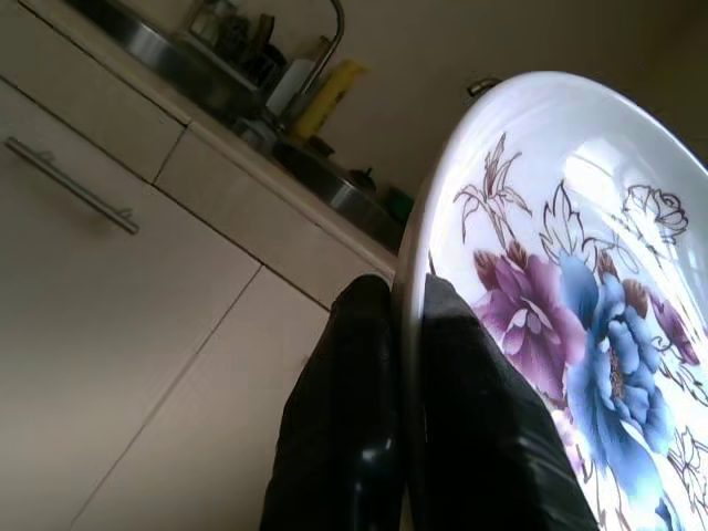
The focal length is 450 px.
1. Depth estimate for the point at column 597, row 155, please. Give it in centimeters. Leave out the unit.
16.1
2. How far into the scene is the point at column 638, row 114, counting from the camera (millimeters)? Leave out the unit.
154
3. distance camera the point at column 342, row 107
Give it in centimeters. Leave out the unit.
95.6
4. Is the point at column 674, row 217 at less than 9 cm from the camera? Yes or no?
No.
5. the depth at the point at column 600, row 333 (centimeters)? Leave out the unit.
14.7
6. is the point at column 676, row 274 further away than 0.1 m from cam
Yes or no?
Yes.
